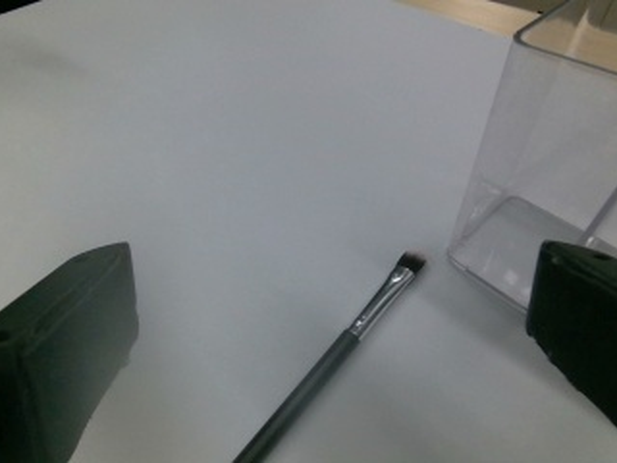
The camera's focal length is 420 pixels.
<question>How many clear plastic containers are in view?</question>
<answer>There is one clear plastic container.</answer>
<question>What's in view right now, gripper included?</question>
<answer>A small dark-handled brush, a clear plastic container and two black gripper fingers are in view.</answer>
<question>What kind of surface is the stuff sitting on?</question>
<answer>It's sitting on a plain, smooth white or light grey surface.</answer>
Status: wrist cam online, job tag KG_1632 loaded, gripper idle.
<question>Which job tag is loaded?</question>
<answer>The loaded job tag is KG_1632.</answer>
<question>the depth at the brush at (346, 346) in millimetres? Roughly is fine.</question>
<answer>Approx. 161 millimetres</answer>
